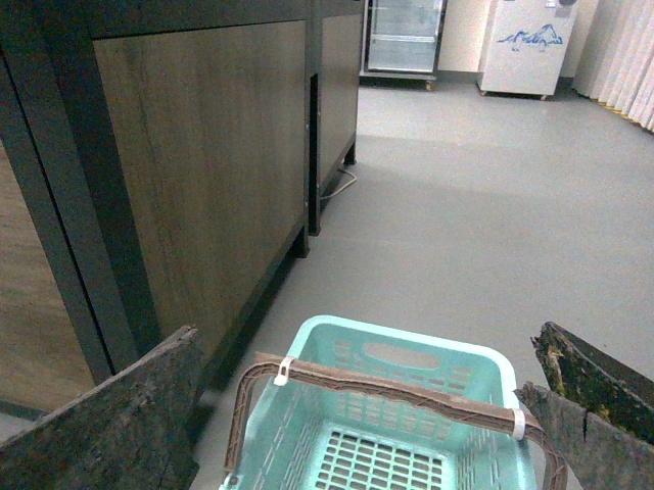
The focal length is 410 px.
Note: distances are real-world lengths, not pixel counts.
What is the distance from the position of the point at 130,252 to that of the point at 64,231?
5.4cm

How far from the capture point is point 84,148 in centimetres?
29.9

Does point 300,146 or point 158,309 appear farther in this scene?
point 300,146

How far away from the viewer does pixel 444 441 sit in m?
0.602

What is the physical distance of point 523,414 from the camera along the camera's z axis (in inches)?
13.45

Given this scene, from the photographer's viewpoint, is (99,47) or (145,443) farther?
(99,47)

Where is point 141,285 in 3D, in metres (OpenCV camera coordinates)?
(-0.178, 0.034, 0.390)

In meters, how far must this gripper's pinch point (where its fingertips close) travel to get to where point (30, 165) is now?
0.332

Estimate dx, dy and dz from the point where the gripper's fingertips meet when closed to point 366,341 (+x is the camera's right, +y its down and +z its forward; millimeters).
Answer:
(46, 105, 466)

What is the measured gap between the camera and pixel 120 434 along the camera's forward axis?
2.68 inches

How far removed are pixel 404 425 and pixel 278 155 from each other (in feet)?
1.672

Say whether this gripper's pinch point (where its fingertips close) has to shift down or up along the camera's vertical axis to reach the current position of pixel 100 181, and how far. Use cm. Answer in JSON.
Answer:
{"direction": "up", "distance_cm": 7.6}

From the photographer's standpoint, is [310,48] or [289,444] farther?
[310,48]

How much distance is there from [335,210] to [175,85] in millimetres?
854

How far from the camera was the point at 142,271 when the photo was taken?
0.389 m

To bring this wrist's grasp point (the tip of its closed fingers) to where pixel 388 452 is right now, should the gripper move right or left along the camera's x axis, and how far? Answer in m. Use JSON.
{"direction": "right", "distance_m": 0.085}

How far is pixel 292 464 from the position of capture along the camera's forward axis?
1.752ft

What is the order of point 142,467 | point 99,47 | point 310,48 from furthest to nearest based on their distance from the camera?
point 310,48, point 99,47, point 142,467

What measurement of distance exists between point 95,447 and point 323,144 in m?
1.037

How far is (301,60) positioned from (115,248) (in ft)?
2.040

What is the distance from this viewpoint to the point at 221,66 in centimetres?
49.9

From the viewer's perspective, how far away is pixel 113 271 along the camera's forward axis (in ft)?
1.148

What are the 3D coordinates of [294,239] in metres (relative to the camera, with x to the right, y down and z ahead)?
(-0.076, -0.026, 0.981)

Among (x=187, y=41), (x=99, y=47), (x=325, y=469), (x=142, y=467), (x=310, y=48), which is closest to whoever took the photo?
(x=142, y=467)

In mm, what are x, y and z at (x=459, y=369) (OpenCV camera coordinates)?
(180, 161, 552)

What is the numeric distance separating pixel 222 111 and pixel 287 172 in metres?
0.315

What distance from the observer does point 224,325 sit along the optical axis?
1.987 ft
